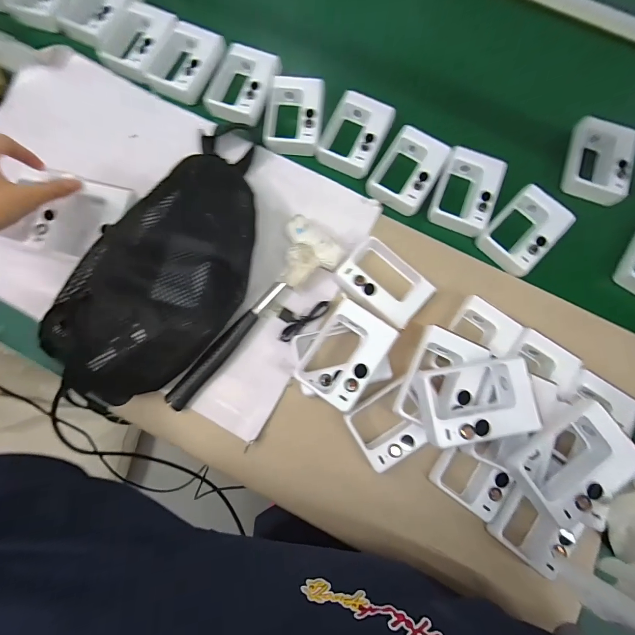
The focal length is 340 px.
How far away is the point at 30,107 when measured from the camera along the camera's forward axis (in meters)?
0.437

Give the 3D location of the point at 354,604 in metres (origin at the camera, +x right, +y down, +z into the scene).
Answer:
(0.023, 0.181, 0.216)

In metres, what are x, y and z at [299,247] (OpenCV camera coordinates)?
(-0.020, -0.076, 0.373)

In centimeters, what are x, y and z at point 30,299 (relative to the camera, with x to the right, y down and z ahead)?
(-31.6, -2.0, 37.6)

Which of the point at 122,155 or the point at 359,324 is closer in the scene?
the point at 359,324

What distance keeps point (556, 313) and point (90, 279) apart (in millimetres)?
497

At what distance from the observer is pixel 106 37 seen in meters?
0.457

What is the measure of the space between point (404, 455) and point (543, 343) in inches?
7.63

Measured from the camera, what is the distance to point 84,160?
438 millimetres

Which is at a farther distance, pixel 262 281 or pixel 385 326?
pixel 262 281

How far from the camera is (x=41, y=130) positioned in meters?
0.434

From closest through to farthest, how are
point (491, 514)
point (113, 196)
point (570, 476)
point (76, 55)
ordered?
point (570, 476)
point (491, 514)
point (113, 196)
point (76, 55)

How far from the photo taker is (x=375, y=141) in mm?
419

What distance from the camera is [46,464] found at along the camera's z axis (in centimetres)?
29.1

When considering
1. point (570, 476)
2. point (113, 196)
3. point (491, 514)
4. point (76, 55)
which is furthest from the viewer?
point (76, 55)

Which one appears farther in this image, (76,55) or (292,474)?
(76,55)

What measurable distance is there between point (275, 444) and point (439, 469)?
6.51 inches

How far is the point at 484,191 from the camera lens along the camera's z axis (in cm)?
40.4

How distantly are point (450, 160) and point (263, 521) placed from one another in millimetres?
547

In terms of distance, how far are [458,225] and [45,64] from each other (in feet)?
1.820

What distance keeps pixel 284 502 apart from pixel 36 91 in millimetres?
583

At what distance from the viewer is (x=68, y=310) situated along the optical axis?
12.58 inches

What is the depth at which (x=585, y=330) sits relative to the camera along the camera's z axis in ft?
1.273
